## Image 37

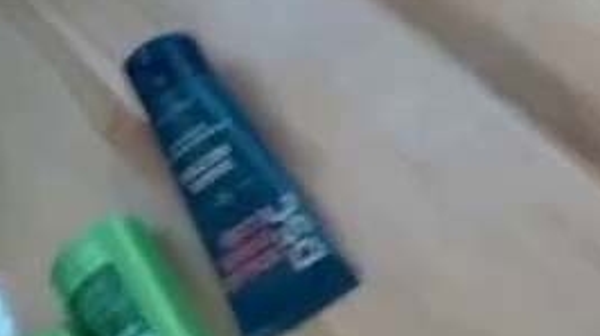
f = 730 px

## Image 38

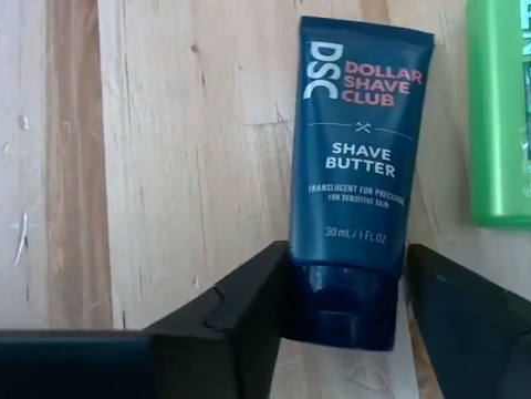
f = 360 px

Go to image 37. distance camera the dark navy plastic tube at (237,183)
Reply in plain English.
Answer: It's about 9.1 inches away.
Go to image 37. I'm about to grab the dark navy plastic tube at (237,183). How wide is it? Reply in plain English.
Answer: About 1.3 inches, judging by the image.
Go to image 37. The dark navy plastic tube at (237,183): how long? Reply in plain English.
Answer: That's around 4.1 inches.
